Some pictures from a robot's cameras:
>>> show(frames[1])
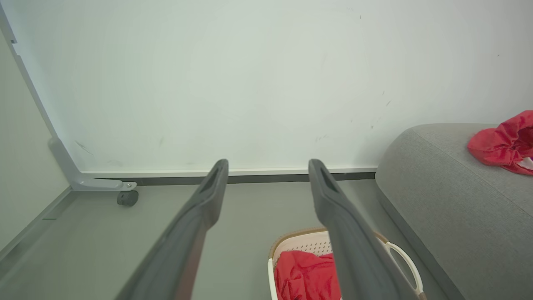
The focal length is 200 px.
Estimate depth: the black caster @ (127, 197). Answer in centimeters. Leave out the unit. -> 64.8
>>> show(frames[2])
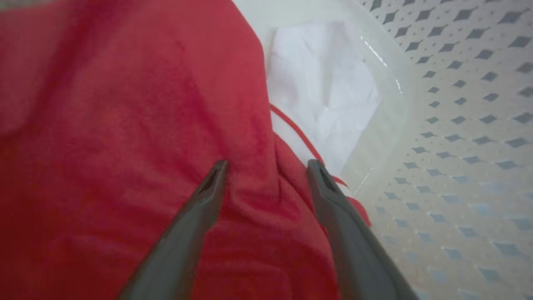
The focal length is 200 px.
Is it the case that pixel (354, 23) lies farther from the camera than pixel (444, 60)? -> yep
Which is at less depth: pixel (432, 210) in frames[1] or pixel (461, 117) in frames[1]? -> pixel (432, 210) in frames[1]
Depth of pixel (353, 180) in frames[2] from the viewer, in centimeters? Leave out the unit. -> 15.1
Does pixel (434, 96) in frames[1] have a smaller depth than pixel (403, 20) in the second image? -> nope
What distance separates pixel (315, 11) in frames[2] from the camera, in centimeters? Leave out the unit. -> 13.8
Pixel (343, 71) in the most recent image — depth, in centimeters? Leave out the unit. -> 14.5
